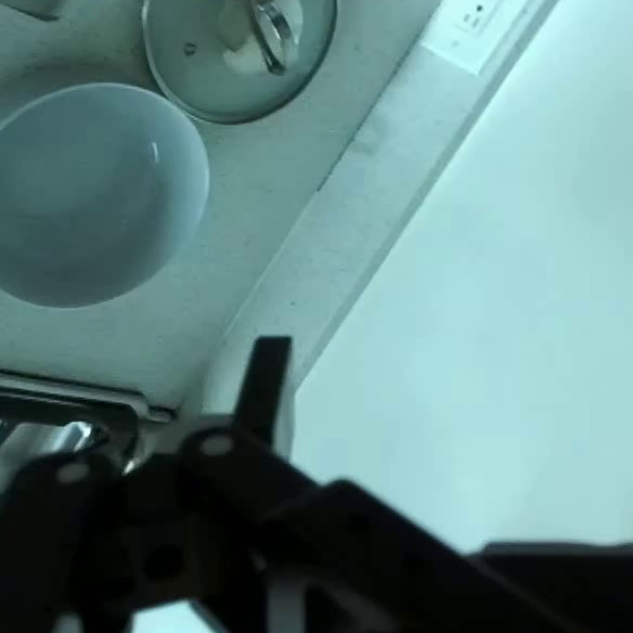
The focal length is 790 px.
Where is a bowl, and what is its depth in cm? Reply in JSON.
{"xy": [79, 173], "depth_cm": 59.5}
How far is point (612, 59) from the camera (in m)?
0.633
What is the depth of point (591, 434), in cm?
57.3
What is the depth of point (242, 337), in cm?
77.4
